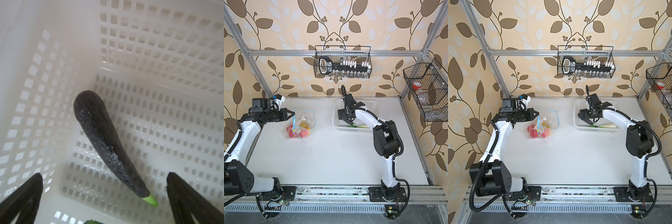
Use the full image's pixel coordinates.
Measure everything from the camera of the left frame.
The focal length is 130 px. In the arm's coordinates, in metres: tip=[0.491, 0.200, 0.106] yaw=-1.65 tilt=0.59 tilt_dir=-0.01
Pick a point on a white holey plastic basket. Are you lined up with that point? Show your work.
White holey plastic basket: at (192, 38)
Where the gripper would land: (105, 160)
Gap right in the picture ≈ 0.080 m
Gap up in the picture ≈ 0.111 m
Picture right, in the arm's axes = (cos(yaw), sin(yaw)) = (cos(-1.65), sin(-1.65)) = (-0.079, -0.997)
Picture up, in the arm's axes = (-sin(yaw), cos(yaw)) = (0.997, -0.079)
Move = gap right × picture right + gap up × picture up = 0.080 × (-0.079, -0.997) + 0.111 × (0.997, -0.079) = (0.104, -0.089) m
New position = tip + move = (0.491, 0.200) + (0.104, -0.089) = (0.595, 0.111) m
Distance to move = √(0.104² + (-0.089)²) = 0.137 m
Lined up (within 0.02 m)? 0.137 ≥ 0.02, so no
